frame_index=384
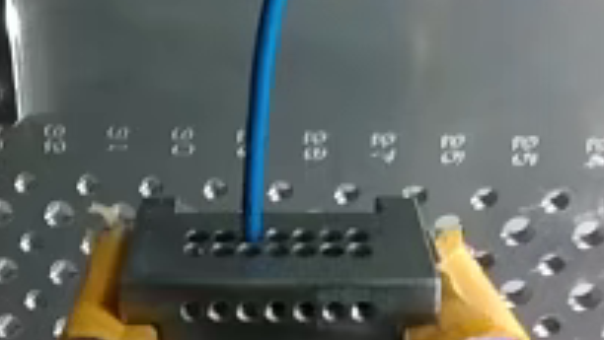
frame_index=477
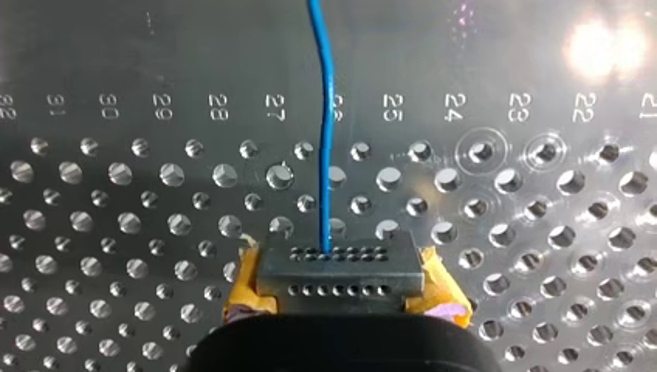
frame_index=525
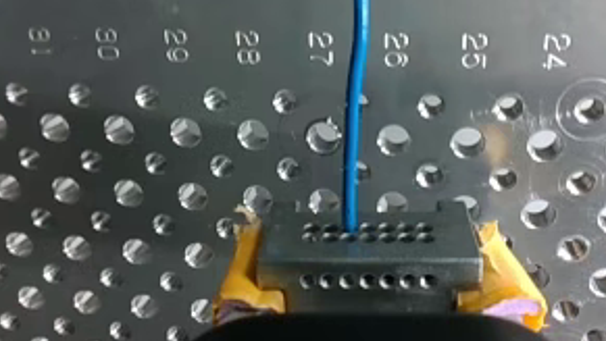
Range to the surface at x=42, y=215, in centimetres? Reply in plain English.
20.6 centimeters or so.
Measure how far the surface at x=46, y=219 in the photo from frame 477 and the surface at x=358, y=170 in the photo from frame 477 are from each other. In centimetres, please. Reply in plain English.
About 12.6 centimeters.
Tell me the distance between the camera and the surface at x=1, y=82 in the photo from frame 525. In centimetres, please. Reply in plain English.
The camera is 19.0 centimeters from the surface at x=1, y=82 in the photo from frame 525.
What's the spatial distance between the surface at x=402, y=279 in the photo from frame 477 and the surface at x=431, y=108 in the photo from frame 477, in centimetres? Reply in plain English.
approx 6.7 centimeters
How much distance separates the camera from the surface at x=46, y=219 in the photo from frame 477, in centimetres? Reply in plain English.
Estimated at 18.6 centimeters.
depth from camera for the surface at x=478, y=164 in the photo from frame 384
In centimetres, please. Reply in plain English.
About 26.1 centimeters.
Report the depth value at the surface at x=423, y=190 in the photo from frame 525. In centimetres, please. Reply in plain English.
I'd estimate 17.3 centimeters.
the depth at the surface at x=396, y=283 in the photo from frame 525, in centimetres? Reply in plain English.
The surface at x=396, y=283 in the photo from frame 525 sits about 11.0 centimeters away.
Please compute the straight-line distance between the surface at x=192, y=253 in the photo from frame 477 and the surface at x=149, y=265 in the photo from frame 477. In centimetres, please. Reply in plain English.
Looks like 2.0 centimeters.
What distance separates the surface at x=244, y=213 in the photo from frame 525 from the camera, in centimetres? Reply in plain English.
Maybe 18.6 centimeters.
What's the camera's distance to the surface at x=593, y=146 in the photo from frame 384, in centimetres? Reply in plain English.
Looks like 25.6 centimeters.
